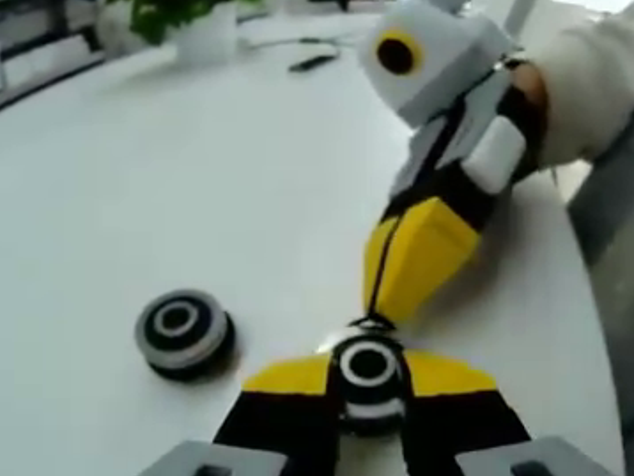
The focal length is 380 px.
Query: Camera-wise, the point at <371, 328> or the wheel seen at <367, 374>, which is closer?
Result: The wheel seen at <367, 374>.
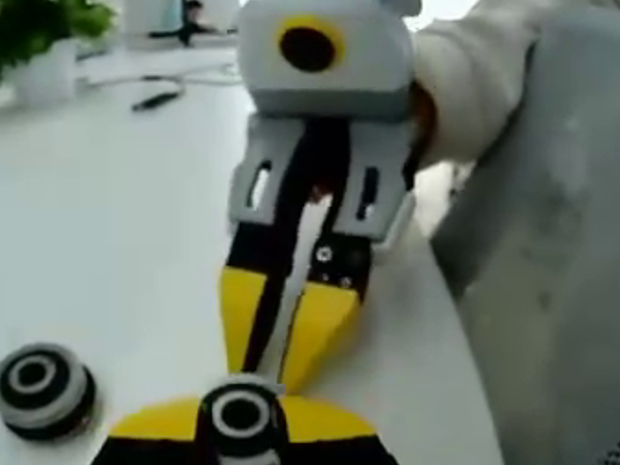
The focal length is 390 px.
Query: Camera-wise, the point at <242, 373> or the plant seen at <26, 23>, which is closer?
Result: The point at <242, 373>.
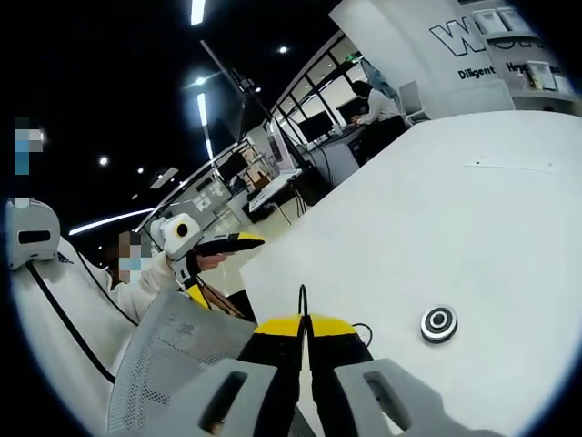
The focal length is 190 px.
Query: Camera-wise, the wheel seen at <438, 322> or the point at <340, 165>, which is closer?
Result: The wheel seen at <438, 322>.
